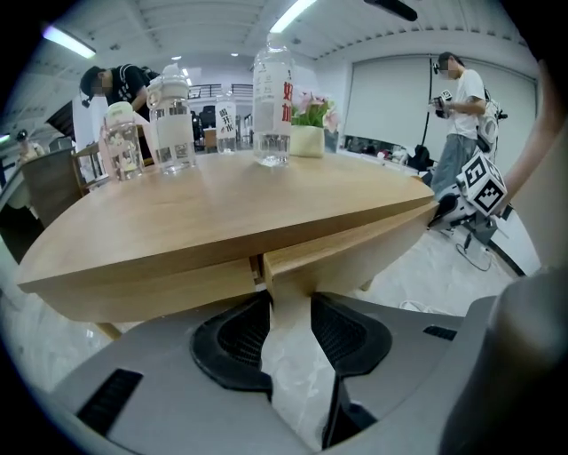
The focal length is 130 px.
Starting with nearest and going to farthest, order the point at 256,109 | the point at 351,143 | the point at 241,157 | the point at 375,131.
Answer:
the point at 256,109, the point at 241,157, the point at 375,131, the point at 351,143

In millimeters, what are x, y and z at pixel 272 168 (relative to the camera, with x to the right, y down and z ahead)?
(-22, -83, 182)

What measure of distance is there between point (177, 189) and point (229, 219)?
0.09 m

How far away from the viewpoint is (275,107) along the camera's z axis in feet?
0.50

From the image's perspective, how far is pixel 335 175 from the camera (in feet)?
0.56

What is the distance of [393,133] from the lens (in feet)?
5.77

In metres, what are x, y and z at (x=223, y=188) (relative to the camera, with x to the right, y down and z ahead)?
(-0.057, -0.033, 0.111)

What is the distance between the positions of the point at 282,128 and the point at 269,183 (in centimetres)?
11.5

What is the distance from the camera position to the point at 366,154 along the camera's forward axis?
7.813ft

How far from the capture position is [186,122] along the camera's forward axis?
0.548ft

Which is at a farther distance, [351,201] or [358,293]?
[358,293]

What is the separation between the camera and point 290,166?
0.20 metres

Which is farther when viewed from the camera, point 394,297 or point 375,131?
point 375,131

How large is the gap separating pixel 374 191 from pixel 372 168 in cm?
21.2

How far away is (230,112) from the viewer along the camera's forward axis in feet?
1.00

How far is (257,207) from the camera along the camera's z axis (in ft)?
0.28

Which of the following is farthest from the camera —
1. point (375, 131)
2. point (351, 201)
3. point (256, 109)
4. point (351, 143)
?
point (351, 143)

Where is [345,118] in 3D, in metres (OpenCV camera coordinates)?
(1.313, -2.413, 2.389)

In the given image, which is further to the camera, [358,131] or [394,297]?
[358,131]

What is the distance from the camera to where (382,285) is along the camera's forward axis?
1.683 ft

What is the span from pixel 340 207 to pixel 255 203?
0.197 ft

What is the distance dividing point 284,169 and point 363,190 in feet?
0.36
